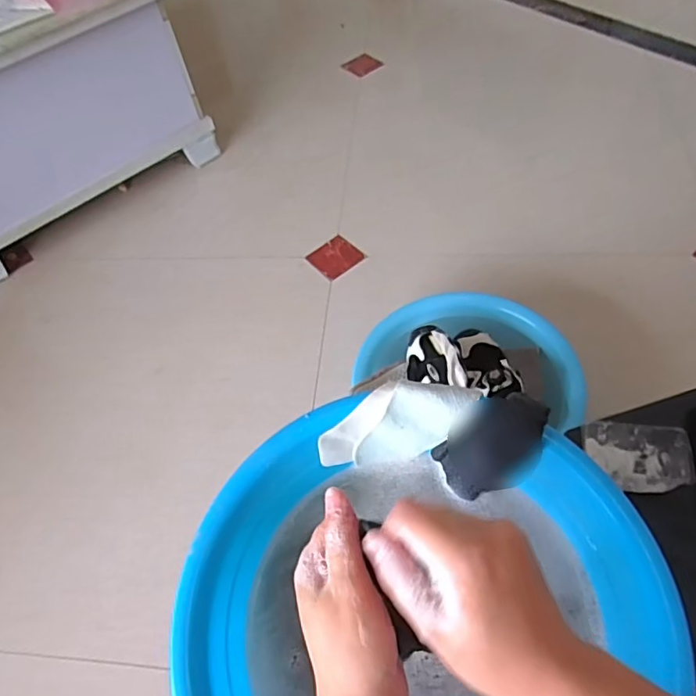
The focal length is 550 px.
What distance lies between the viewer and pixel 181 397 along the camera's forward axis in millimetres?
1027

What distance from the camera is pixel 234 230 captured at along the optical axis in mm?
1282

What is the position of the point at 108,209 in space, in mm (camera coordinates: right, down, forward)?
(-583, -336, 1340)

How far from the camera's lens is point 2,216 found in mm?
1185

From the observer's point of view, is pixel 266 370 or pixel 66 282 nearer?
pixel 266 370

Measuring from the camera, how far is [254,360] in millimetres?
1069

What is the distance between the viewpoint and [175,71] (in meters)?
1.22

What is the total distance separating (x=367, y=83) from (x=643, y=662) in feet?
4.85

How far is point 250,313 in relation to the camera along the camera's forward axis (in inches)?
44.81

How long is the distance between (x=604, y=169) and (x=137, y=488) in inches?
48.83

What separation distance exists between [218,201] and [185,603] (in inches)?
42.28

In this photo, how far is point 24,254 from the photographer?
126.5 centimetres

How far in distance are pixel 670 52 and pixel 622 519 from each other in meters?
1.37

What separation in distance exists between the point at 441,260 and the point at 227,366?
484mm

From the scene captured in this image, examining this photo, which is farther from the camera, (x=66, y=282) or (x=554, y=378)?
(x=66, y=282)

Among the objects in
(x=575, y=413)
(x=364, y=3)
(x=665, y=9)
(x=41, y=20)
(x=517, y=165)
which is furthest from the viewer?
(x=665, y=9)

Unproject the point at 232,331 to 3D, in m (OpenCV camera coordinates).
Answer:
(-0.234, -0.033, 1.118)

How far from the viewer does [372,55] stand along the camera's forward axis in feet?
5.20

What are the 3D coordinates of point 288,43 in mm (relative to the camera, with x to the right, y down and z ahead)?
(-183, -943, 1706)

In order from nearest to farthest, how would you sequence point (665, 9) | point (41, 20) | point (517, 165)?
point (41, 20), point (517, 165), point (665, 9)

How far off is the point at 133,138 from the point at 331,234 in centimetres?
51.3

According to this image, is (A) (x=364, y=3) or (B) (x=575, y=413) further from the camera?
(A) (x=364, y=3)

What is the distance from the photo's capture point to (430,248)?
45.53 inches
